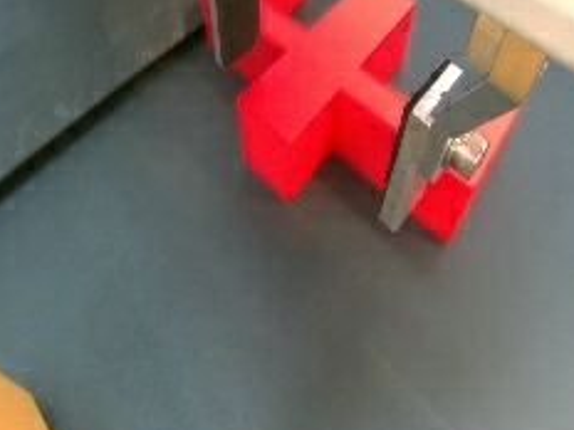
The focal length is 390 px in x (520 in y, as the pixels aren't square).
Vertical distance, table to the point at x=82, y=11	0.033 m
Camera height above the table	0.145 m
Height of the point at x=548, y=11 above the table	0.110 m
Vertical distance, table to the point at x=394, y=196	0.040 m
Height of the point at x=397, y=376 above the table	0.000 m
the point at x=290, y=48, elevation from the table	0.029 m
